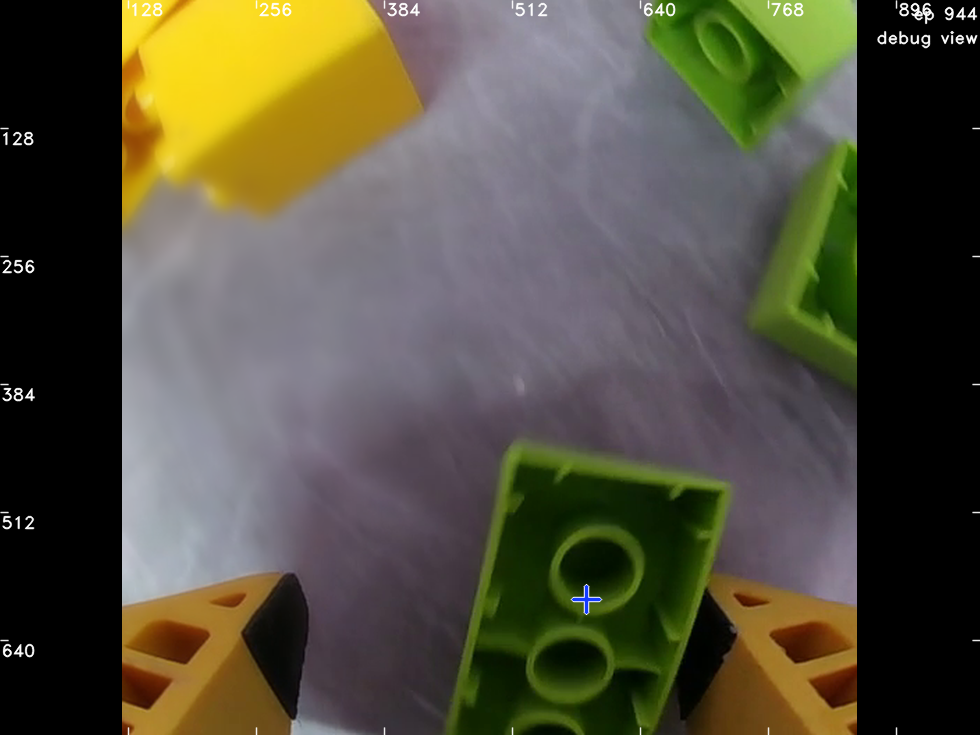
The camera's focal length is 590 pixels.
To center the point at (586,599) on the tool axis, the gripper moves 1.3cm to the right and 1.4cm up.
